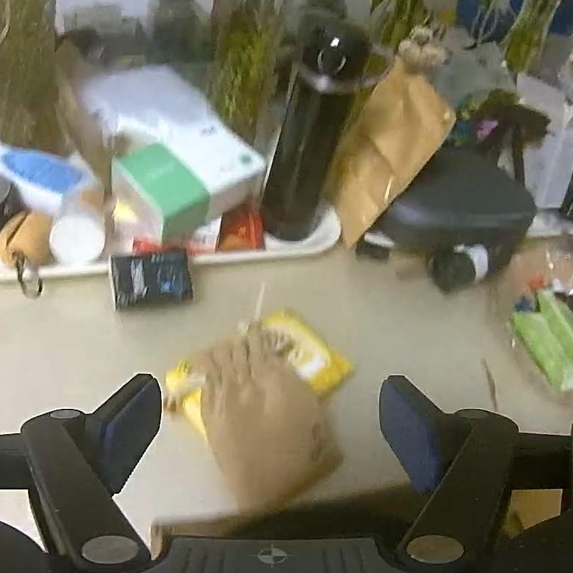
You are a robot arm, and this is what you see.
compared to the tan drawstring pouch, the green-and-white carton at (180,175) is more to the left in this shot.
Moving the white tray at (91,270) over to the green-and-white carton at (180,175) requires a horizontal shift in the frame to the right.
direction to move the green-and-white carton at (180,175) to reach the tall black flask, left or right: right
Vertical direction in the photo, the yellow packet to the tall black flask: up.
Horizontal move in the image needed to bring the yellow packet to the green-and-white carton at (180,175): left.
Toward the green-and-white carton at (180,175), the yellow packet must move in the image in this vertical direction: up.
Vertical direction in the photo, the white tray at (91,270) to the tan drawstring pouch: down.
